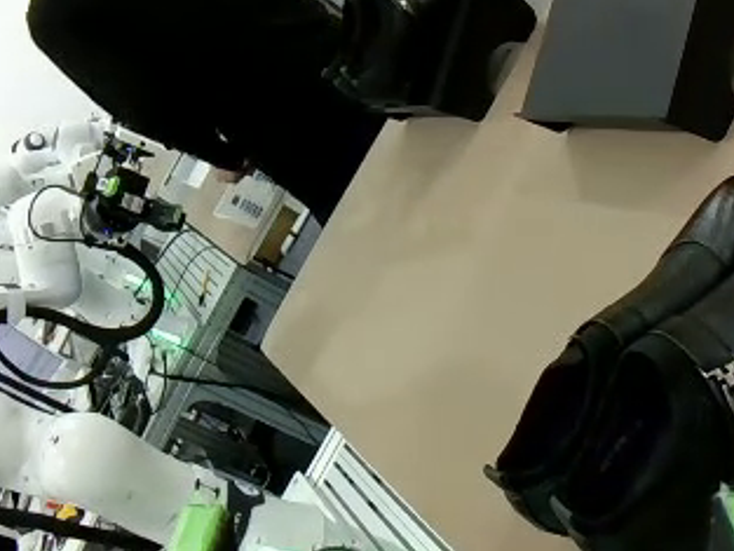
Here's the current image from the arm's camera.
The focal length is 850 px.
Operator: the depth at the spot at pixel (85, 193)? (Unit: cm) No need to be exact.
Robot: Around 116 cm.
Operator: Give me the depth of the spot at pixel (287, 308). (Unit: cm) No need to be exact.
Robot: It's about 123 cm away.
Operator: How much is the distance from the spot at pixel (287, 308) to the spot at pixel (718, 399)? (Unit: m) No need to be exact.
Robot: 0.86 m
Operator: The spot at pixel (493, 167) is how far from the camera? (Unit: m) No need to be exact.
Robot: 0.91 m, roughly.
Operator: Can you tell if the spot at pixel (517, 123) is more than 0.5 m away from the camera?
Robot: yep
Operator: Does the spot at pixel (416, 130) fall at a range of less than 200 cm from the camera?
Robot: yep
